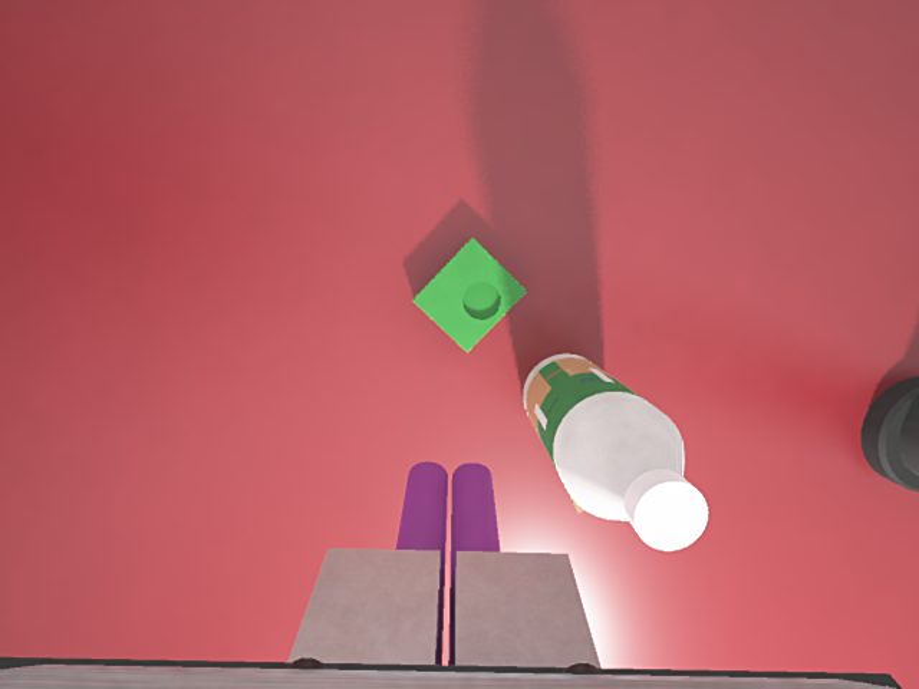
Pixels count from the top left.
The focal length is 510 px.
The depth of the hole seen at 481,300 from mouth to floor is 0.5cm.
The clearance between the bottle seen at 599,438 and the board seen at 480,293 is 4.8cm.
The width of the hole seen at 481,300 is 2.7cm.
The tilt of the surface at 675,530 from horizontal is 0°.
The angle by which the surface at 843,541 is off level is 0°.
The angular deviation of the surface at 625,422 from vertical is 27°.
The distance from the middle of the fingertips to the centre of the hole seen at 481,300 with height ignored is 3.6cm.
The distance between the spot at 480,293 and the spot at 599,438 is 15.4cm.
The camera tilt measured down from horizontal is 80°.
